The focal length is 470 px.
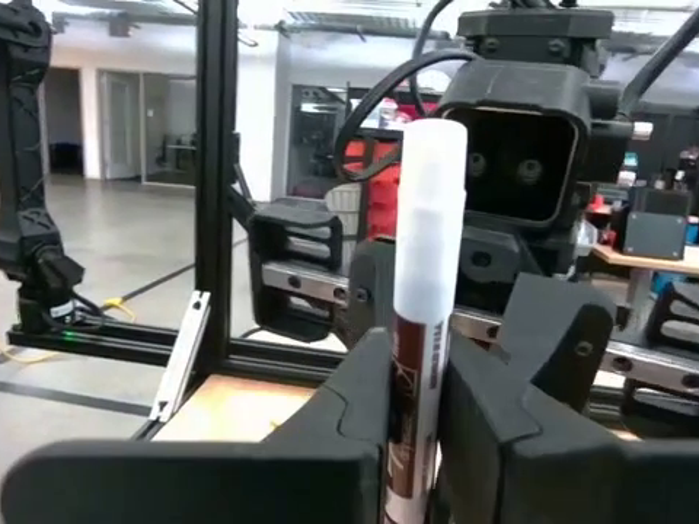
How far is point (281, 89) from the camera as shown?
4975 millimetres

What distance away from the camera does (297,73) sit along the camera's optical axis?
194.31 inches

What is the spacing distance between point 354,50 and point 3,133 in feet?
15.802

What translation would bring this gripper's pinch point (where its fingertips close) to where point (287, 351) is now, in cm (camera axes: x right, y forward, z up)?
(-9.5, 51.6, -10.0)

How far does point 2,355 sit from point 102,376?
1.804 feet

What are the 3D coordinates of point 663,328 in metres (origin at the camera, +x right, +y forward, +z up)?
(0.107, 0.156, -0.022)

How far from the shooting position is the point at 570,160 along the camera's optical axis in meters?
0.153

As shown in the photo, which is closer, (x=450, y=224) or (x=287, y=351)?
(x=450, y=224)

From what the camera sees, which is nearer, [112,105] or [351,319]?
[351,319]

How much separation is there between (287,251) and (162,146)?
5.654m

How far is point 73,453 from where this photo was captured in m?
0.035

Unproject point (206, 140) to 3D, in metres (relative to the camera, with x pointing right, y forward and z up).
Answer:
(-0.158, 0.519, 0.134)

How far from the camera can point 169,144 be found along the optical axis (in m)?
5.285

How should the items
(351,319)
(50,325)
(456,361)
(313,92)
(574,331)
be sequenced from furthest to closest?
(313,92)
(50,325)
(351,319)
(574,331)
(456,361)

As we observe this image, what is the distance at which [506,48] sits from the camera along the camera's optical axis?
7.70 inches

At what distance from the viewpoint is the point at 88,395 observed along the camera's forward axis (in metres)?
1.956

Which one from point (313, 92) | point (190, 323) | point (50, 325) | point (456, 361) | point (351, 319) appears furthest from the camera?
point (313, 92)

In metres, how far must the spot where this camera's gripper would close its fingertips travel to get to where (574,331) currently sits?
0.059

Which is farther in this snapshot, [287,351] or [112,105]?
[112,105]

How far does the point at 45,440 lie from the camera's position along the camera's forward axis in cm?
166.0

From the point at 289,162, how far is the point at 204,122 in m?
4.776

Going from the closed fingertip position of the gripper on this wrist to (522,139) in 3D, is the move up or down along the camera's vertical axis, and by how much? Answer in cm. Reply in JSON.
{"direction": "up", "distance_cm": 6.1}

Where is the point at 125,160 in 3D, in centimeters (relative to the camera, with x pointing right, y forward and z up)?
(-252.2, 531.2, 114.3)

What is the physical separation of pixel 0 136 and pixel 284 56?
15.790ft

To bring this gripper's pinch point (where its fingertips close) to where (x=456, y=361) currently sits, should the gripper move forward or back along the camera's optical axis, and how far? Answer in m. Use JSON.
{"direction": "back", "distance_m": 0.025}

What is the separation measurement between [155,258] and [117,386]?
6.412 ft

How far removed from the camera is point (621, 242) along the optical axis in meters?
2.034
